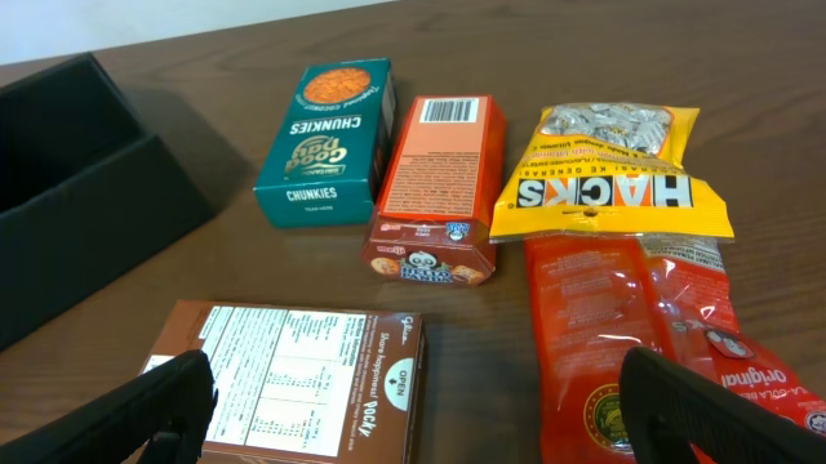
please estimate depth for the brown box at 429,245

about 23.2 cm

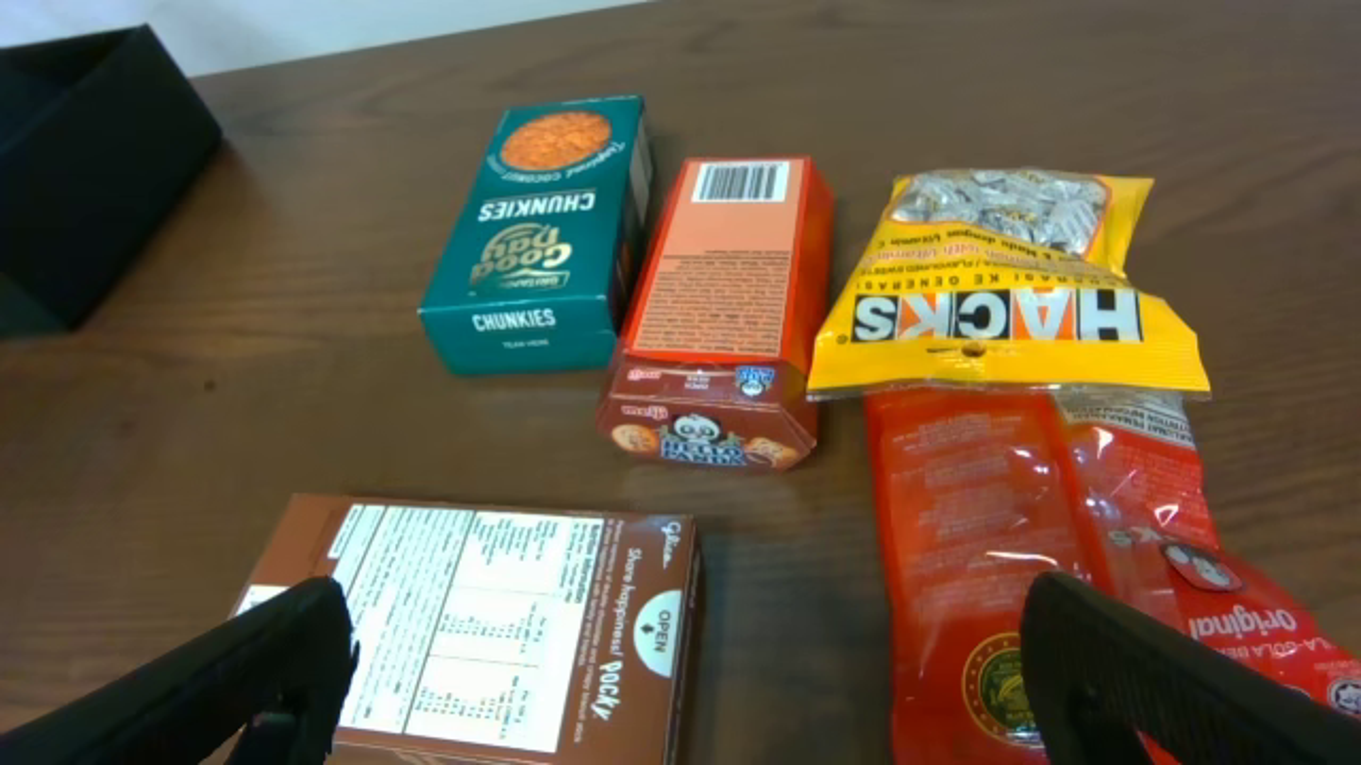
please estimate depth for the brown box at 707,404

about 23.2 cm

